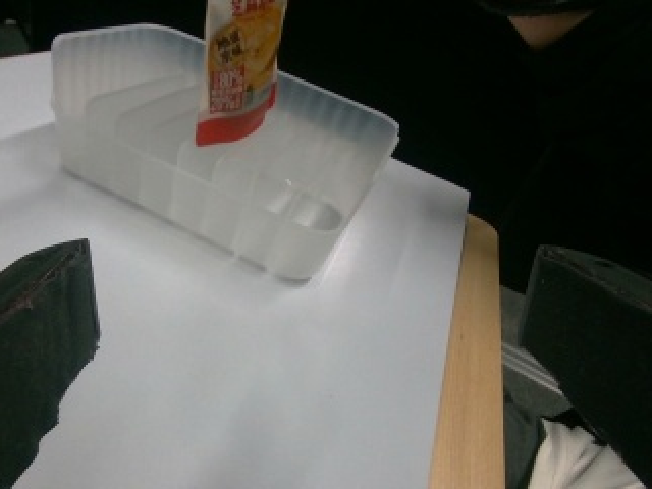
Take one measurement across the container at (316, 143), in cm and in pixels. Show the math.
Physical span ≈ 25.9 cm
Edges: (51, 55), (355, 207)
Span in the image = √((355 - 51)² + (207 - 55)²) = 340 px
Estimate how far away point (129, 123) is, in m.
0.292
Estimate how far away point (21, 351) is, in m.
0.064
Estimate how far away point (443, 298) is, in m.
0.341
